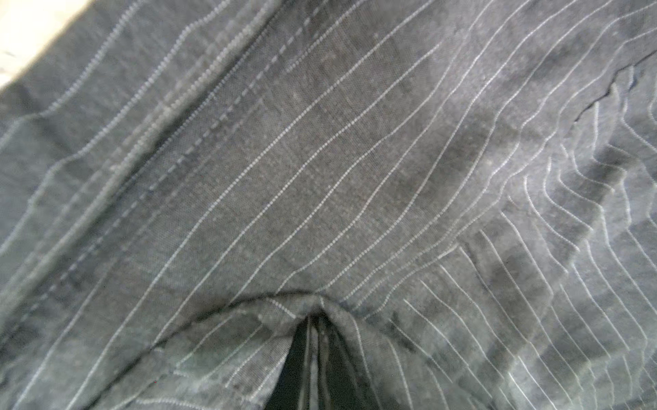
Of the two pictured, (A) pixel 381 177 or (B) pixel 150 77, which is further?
(A) pixel 381 177

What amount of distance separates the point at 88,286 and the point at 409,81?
0.421 feet

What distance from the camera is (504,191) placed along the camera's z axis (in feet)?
0.342

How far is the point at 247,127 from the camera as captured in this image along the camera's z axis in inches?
3.03

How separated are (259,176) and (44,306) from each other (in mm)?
75

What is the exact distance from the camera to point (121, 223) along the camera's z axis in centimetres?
7.3

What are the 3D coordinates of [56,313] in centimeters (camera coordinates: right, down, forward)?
(-8.1, 3.4, 7.2)

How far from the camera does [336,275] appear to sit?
0.333ft

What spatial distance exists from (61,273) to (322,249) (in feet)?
0.280

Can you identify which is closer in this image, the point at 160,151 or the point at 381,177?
the point at 160,151

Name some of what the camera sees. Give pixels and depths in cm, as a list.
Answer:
- shirt [320, 160]: 8.8 cm

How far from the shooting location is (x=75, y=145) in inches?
2.46

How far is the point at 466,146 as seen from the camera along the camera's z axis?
3.73 inches

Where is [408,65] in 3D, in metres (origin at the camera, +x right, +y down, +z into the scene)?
(0.033, -0.045, 0.083)

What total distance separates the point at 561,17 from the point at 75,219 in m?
0.187

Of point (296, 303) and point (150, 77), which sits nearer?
point (150, 77)

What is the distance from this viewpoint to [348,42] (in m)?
0.077

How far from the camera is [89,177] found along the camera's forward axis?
65 millimetres
